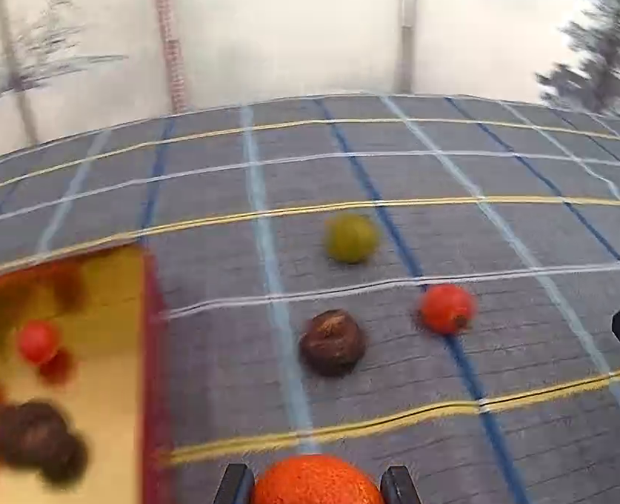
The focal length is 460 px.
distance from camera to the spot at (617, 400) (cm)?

23.3 centimetres.

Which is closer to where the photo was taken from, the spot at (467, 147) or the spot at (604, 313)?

The spot at (604, 313).

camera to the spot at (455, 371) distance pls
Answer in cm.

25.6 centimetres.

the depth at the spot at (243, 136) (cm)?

54.9 centimetres.

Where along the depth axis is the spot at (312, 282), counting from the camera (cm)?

32.3 centimetres.

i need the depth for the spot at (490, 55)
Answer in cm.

92.9 centimetres.

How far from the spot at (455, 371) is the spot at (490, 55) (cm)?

92.0 centimetres.

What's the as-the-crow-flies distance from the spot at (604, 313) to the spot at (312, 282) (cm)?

22.7 centimetres.

